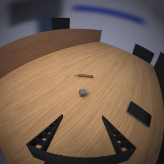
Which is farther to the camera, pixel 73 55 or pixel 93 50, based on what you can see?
pixel 93 50

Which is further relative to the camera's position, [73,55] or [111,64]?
[73,55]

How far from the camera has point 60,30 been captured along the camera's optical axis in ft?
1.881

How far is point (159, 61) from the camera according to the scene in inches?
22.65

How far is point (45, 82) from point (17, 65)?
35.9cm

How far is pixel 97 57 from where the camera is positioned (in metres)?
0.629

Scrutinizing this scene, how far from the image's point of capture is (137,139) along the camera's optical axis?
6.69 inches

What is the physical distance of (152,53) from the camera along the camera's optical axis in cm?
120.4

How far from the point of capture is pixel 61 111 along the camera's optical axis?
0.251m

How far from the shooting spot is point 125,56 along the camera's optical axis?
76.3 cm

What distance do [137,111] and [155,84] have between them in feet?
1.416

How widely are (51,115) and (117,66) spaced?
21.91 inches

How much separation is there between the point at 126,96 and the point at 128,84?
0.114m

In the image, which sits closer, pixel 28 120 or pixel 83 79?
pixel 28 120

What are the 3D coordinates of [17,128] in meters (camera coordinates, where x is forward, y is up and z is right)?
(0.163, -0.172, -0.233)

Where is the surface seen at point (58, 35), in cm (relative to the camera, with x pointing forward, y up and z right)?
(59.0, 44.3, -22.1)

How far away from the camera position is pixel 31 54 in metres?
0.497
